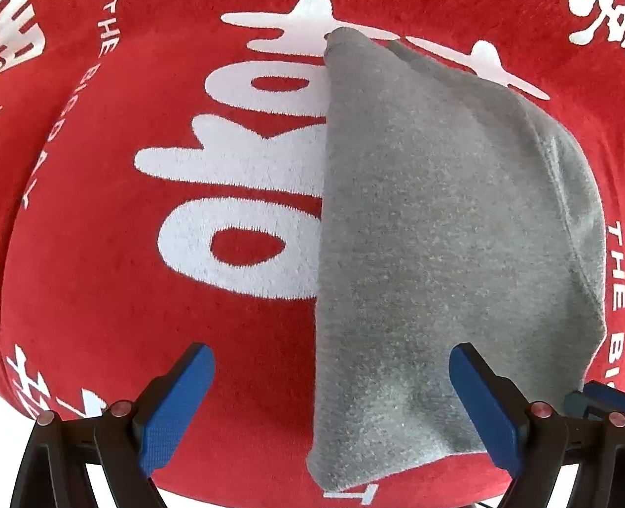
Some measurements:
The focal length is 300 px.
Question: Compute the depth of the folded grey fleece garment at [447, 239] in camera coordinates. Answer in a sentence.
Answer: The camera's distance to the folded grey fleece garment at [447, 239] comes out to 135 mm.

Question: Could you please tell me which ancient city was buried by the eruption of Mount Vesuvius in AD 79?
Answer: Pompeii

Question: What distance is there between the point at [376, 68] and the folded grey fleece garment at [447, 239]? Answer in a sentence.
Answer: The distance separating the point at [376, 68] and the folded grey fleece garment at [447, 239] is roughly 120 mm.

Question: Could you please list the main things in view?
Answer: Grey cloth, red printed fabric, gripper fingers

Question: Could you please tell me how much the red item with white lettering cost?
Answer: Sorry, the photo can't show its price.

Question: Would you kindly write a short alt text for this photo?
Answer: Gripper above grey cloth on red fabric

